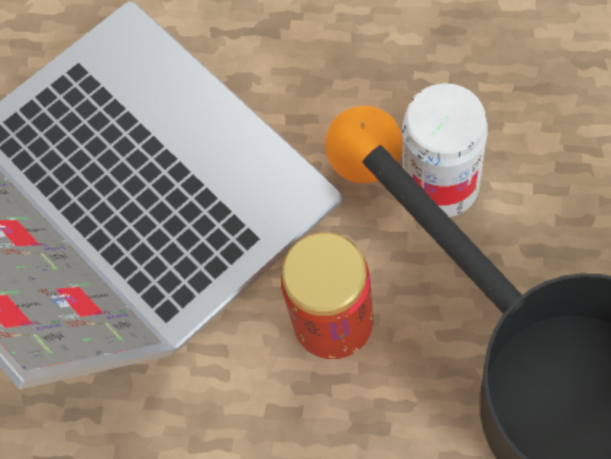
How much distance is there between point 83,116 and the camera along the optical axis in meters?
1.05

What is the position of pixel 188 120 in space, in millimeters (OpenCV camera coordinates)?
(-110, -103, 1040)

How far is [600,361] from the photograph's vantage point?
3.042ft

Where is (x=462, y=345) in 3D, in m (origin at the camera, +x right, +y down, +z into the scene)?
(0.136, 0.100, 0.947)

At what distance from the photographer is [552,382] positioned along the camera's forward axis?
924mm

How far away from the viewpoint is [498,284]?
863 millimetres

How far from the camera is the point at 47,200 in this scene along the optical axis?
102.0 cm

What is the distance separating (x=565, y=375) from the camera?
3.036ft

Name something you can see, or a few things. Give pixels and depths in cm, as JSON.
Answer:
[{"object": "jar", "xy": [327, 294], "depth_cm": 83.7}, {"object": "pot", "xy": [574, 371], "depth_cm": 92.6}, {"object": "laptop", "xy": [86, 201], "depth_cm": 101.5}]

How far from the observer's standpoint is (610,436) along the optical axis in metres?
0.90

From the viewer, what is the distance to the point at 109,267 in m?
0.99
